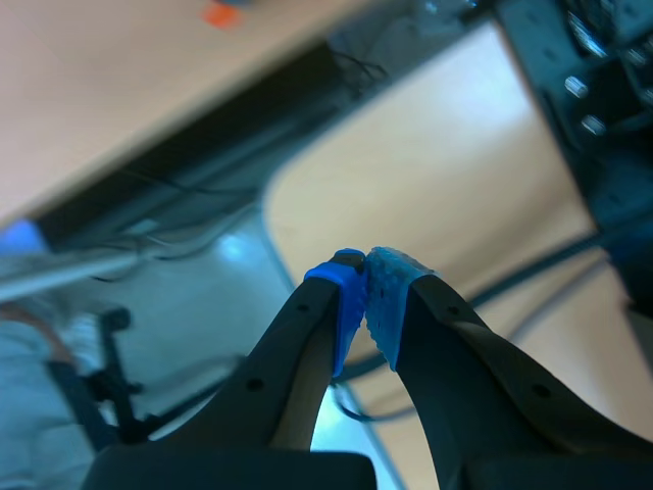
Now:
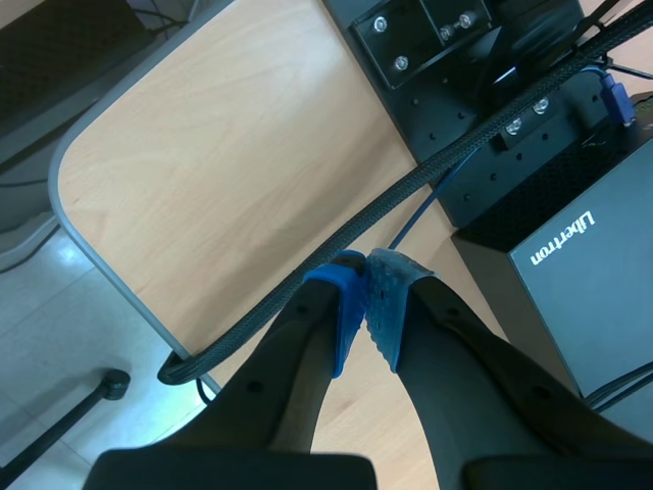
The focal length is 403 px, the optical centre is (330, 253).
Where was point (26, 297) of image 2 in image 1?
[196, 281]
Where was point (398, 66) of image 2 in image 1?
[586, 126]
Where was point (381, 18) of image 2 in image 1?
[574, 79]
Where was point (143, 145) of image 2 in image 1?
[335, 177]
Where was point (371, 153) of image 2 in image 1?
[542, 207]
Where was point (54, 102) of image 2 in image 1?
[262, 131]
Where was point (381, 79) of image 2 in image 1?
[565, 137]
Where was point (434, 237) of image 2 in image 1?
[598, 302]
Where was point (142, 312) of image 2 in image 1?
hidden
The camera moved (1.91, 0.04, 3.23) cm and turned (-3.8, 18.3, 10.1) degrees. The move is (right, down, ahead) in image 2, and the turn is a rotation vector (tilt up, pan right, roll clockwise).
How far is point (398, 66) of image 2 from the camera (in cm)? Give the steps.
Same point in image 1: (586, 126)
Lens distortion: small
Without the rotation = (586, 126) rotated by (3.8, -18.3, -10.1) degrees = (411, 85)
Parallax in y = 85 - 66 = 19 px
Pixels from centre = 85 - 253 = -168 px
Depth = (focal length × move down - pixels from centre × move ahead) / parallax = (403 × 0.04 - (-168) × 3.23) / 19 = (16.12 - (-542.64)) / 19 = 558.76 / 19 = 29.4 cm
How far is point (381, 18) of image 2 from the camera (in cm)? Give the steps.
Same point in image 1: (574, 79)
Lens distortion: small
Without the rotation = (574, 79) rotated by (3.8, -18.3, -10.1) degrees = (396, 42)
Parallax in y = 42 - 18 = 24 px
Pixels from centre = 42 - 253 = -211 px
Depth = (focal length × move down - pixels from centre × move ahead) / parallax = (403 × 0.04 - (-211) × 3.23) / 24 = (16.12 - (-681.53)) / 24 = 697.65 / 24 = 29.1 cm
